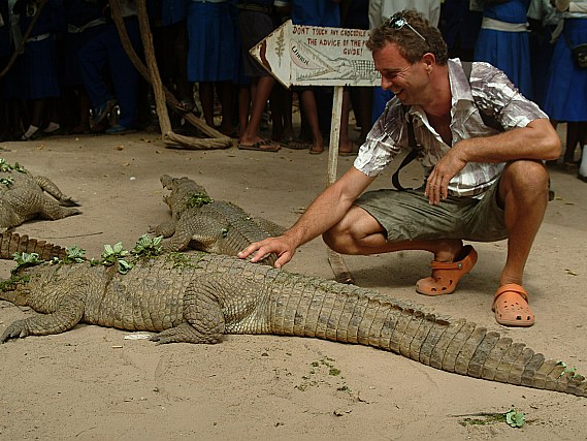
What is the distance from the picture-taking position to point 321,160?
28.2ft

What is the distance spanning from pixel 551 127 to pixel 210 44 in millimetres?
6488

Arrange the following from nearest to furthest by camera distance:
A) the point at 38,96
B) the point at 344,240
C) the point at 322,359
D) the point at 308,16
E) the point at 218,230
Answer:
the point at 322,359
the point at 344,240
the point at 218,230
the point at 308,16
the point at 38,96

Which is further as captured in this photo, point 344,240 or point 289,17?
point 289,17

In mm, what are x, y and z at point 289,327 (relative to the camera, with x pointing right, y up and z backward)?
(-21, -539, -3687)

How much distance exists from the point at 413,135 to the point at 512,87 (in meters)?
0.60

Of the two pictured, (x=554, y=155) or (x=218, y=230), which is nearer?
(x=554, y=155)

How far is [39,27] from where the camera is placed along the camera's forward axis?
10.3 metres

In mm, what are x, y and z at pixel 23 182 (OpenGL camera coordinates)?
(-2311, 326, -6259)

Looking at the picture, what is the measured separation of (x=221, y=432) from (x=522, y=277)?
2.29 meters

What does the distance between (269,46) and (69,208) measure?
2376 millimetres

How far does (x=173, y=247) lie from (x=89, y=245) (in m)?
0.63

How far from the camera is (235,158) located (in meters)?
8.58

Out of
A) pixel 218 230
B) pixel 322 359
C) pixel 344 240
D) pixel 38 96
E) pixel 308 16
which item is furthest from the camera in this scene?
pixel 38 96

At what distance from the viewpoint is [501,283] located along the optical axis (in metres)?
4.09

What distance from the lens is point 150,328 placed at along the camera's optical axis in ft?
12.7

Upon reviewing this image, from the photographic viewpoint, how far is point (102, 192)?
690cm

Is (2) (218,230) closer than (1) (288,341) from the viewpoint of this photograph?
No

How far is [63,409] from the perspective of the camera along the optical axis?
2963 millimetres

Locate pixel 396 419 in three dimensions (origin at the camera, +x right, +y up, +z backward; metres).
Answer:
(0.41, -0.79, -2.90)

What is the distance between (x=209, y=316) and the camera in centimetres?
365

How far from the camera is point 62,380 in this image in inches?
127

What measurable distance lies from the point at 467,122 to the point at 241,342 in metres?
1.67
